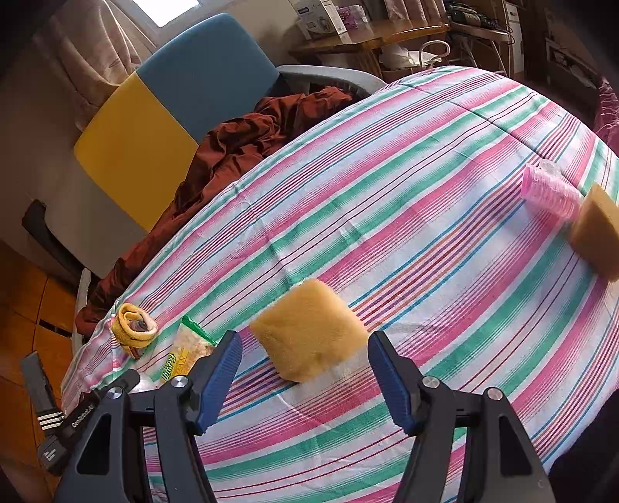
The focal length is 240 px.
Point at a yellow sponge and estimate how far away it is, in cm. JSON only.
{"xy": [310, 331], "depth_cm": 15.0}
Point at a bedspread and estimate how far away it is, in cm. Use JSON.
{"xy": [396, 203], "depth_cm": 20.4}
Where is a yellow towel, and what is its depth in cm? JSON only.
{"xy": [132, 339], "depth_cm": 22.8}
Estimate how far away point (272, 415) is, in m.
0.167
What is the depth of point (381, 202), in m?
0.212
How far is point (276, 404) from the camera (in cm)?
17.0
